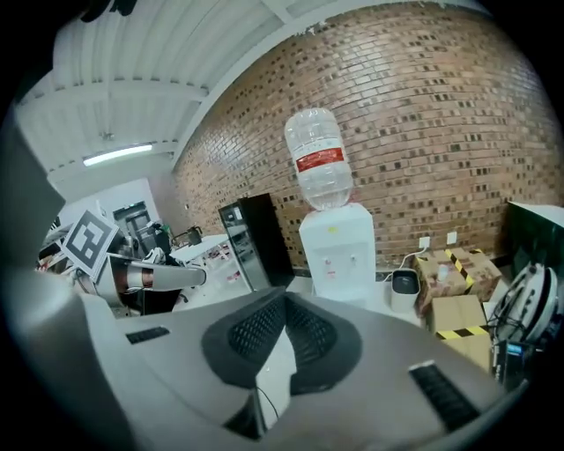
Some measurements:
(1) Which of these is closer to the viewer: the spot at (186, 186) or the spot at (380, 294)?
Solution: The spot at (380, 294)
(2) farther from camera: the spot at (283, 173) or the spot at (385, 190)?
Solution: The spot at (283, 173)
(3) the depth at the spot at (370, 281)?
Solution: Around 19.9 inches
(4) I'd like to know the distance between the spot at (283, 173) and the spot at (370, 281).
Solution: Around 39.8 inches
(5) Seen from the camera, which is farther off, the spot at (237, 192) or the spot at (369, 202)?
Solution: The spot at (237, 192)
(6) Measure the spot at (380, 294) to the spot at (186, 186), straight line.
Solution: Around 131.7 inches
